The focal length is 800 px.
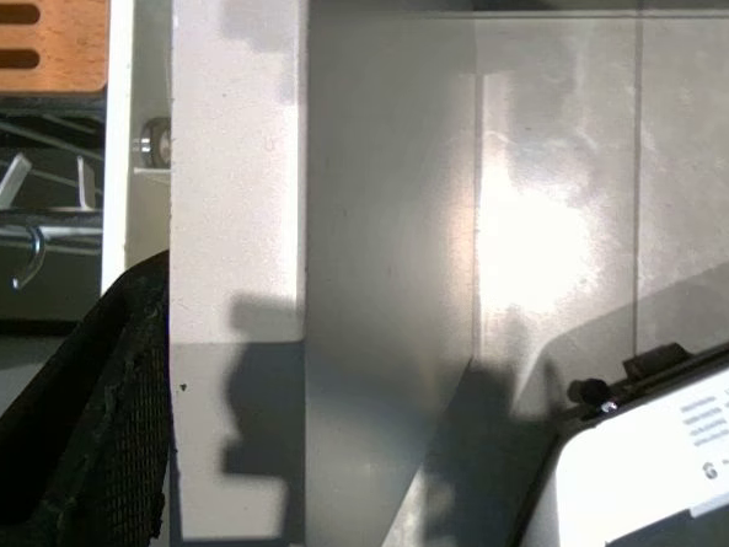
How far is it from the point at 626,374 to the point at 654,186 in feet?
0.683

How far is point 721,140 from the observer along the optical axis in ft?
2.737

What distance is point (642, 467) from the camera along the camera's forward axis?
586mm

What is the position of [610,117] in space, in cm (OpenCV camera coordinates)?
(27.1, -17.3, 85.8)

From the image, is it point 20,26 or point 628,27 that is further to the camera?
point 628,27

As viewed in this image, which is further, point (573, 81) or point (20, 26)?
point (573, 81)

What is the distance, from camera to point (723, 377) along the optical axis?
57.9 cm

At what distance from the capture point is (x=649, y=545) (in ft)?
1.924

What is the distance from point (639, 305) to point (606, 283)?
4.3 centimetres

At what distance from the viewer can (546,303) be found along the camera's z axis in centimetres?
85.3

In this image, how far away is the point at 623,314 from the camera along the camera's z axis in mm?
835

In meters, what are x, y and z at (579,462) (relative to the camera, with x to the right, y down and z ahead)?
(0.167, 0.148, 0.597)

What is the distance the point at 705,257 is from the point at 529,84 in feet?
0.889

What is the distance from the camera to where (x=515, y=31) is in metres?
0.875

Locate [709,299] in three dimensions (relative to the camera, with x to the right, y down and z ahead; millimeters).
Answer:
(372, 27, 817)

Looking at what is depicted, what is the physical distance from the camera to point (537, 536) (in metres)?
0.610

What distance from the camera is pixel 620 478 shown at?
1.935ft

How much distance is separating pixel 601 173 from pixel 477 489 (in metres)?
0.376

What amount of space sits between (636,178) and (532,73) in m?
0.163

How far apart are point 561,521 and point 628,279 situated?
33.1 cm
